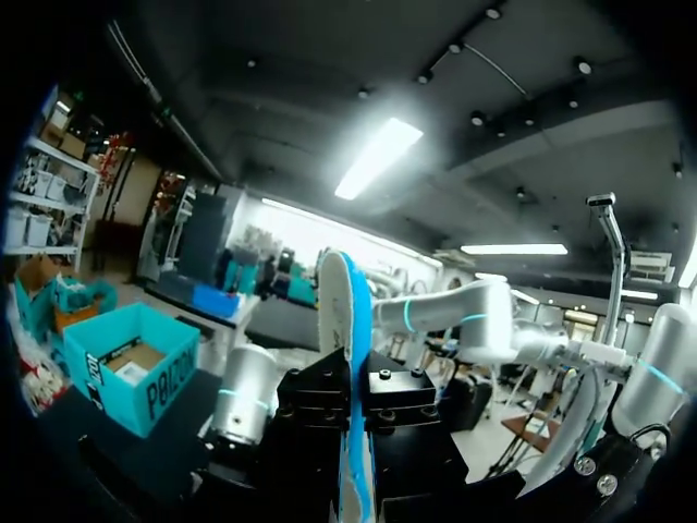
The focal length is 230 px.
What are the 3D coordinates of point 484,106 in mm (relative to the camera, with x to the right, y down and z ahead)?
(1149, -1428, 1426)

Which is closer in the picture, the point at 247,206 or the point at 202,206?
the point at 202,206

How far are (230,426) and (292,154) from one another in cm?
382.0

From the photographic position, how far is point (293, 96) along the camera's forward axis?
6.720 feet

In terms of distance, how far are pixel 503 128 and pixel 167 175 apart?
5178 millimetres

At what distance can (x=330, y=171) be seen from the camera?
3559 mm

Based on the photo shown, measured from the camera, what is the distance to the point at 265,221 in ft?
14.273

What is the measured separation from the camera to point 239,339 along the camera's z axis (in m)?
1.240

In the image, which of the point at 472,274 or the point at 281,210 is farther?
the point at 472,274

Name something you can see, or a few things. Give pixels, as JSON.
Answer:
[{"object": "teal shoebox", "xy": [131, 365]}, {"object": "insole", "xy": [346, 317]}]

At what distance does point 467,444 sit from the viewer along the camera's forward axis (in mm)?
1502

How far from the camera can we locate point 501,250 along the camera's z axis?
3.324 meters

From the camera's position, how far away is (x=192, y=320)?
1266 mm

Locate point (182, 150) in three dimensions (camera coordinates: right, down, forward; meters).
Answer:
(-3.374, -2.283, 3.136)

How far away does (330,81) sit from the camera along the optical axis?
5.721 ft

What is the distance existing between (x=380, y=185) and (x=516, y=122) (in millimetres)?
2401

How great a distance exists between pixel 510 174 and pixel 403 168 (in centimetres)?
143.8

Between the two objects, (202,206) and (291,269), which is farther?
(291,269)
